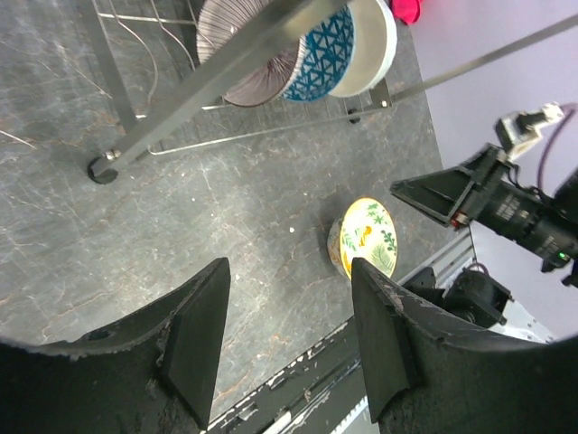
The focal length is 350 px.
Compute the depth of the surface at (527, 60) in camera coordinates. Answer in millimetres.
Approximately 644 mm.

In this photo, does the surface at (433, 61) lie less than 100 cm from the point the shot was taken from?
yes

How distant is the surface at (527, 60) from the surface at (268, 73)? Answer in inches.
Best guess: 22.9 in.

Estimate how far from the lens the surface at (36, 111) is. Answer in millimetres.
279 mm.

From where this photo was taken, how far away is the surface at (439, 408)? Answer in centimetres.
Approximately 6.4 cm.

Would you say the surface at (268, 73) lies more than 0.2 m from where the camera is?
yes

